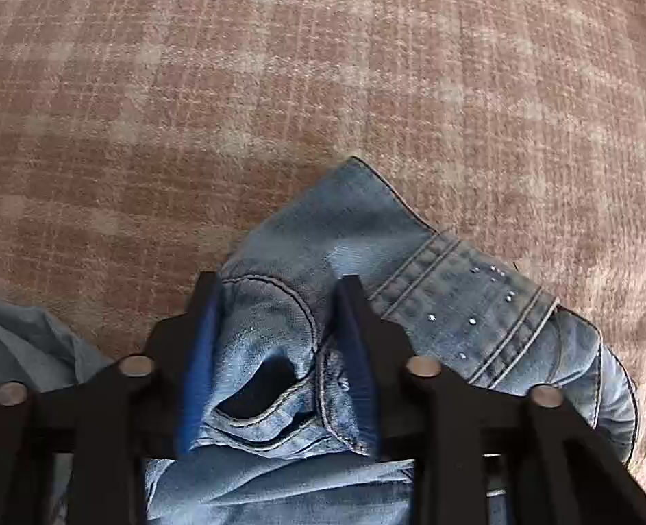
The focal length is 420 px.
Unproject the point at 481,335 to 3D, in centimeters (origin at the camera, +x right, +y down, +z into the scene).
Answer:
(5.2, 2.5, 13.1)

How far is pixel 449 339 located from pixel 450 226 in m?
0.062

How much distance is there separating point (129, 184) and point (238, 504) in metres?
0.141

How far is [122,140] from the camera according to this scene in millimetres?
160

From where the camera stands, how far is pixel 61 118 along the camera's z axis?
157mm

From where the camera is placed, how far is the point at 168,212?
0.163 m

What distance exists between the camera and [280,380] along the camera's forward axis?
12.2 centimetres

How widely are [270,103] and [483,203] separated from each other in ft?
0.343

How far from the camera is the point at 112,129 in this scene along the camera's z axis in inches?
6.30

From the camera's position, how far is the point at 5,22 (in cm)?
15.1

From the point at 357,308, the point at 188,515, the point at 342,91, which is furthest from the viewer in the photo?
the point at 342,91

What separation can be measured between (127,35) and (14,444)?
0.181 metres

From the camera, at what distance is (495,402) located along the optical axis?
78 mm

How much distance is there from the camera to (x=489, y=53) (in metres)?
0.184

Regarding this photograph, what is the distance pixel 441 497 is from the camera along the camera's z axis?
0.184 feet

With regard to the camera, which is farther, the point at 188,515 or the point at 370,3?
the point at 370,3

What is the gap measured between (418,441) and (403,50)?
0.557 feet

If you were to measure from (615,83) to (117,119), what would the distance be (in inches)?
10.96

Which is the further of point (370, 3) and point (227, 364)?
point (370, 3)

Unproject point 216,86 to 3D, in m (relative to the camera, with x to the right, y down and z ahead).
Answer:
(-0.045, -0.075, 0.166)

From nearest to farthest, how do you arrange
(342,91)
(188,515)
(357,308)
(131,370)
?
1. (131,370)
2. (357,308)
3. (188,515)
4. (342,91)

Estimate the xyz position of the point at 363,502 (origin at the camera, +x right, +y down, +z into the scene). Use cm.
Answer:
(1.8, 9.6, 14.7)

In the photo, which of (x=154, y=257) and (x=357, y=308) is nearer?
(x=357, y=308)
